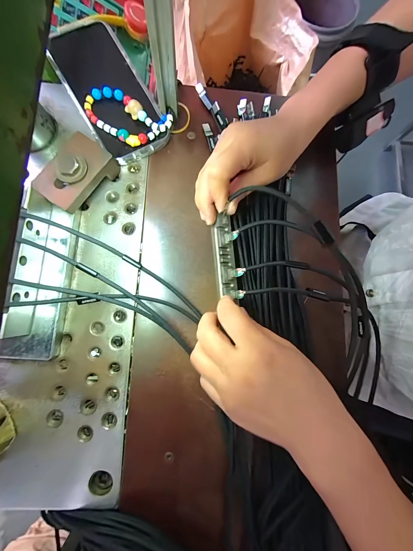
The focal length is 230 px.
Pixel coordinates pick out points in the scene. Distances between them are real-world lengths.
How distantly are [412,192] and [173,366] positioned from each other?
6.495 feet

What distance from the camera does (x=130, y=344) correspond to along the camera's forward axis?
0.777 feet

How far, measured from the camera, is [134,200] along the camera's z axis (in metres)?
0.259

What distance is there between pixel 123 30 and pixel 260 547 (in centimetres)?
64.2

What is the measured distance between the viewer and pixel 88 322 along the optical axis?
0.236 meters

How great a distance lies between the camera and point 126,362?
0.233 metres

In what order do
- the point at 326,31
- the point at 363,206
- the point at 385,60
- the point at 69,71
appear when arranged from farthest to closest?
the point at 326,31 → the point at 363,206 → the point at 69,71 → the point at 385,60

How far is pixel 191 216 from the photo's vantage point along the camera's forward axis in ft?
0.858

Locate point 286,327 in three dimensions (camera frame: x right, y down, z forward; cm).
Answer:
(8.5, 5.6, 24.5)

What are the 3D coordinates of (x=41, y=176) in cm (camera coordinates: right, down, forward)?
(-16.2, -9.7, 22.4)

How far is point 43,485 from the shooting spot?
8.27 inches

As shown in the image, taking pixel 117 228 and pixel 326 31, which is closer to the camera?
pixel 117 228

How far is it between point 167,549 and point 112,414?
0.116m

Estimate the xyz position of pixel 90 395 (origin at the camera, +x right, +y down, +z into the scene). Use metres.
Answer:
(-0.115, 0.119, 0.227)

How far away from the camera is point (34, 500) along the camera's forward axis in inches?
8.21

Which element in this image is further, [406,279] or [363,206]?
[363,206]

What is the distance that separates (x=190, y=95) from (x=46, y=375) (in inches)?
13.99

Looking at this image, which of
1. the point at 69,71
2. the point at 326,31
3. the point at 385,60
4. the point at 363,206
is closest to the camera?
the point at 385,60

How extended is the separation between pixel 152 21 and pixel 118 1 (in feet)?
0.955

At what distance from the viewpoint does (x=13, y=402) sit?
0.220 meters

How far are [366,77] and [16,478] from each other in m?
0.496

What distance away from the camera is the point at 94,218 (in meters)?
0.252
